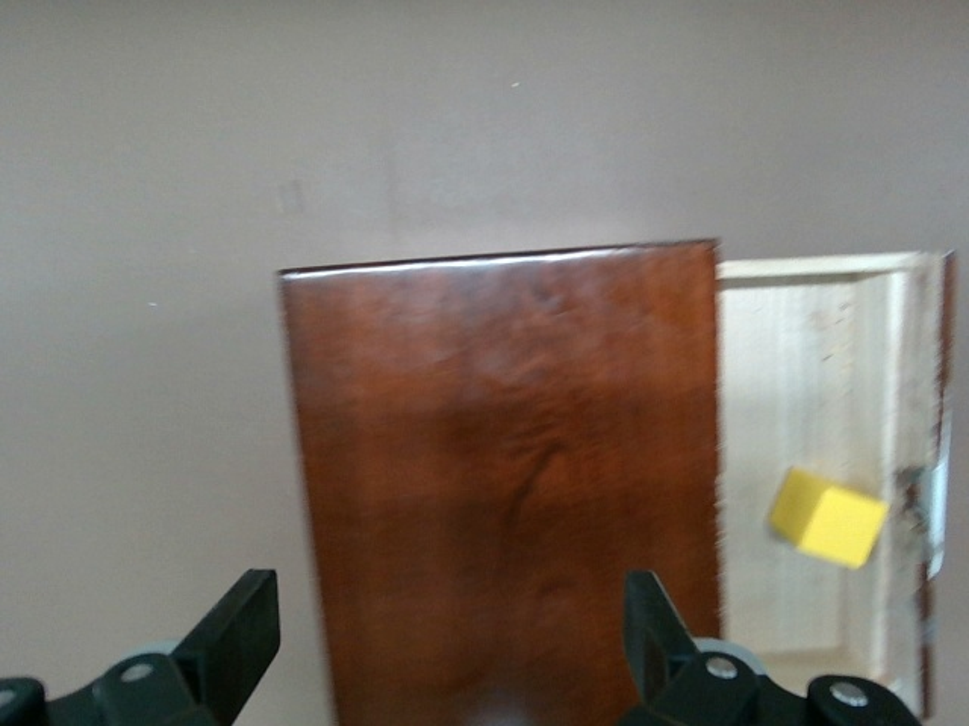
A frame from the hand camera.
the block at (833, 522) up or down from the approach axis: Down.
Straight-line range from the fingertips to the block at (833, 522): 349 millimeters.
